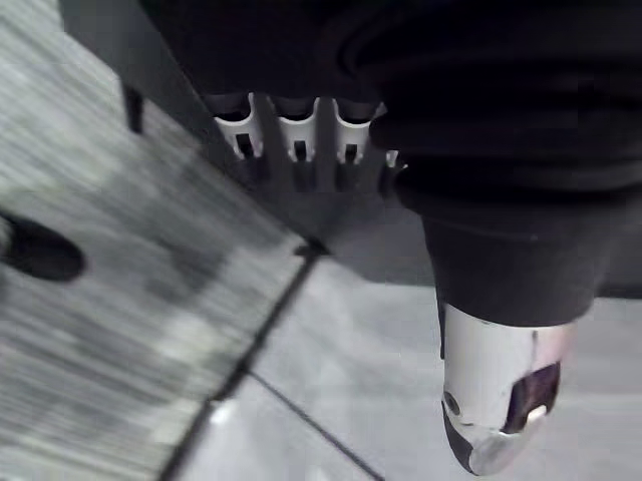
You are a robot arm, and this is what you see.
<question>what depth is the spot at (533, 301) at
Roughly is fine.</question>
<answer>about 7 cm</answer>
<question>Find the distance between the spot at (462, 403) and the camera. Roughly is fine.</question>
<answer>about 10 cm</answer>
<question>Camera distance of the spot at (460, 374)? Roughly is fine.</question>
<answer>about 9 cm</answer>
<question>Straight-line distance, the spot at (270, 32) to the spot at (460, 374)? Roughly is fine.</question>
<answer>about 10 cm</answer>
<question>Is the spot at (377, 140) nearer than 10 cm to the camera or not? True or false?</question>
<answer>true</answer>
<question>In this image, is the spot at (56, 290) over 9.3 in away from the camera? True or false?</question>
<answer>true</answer>
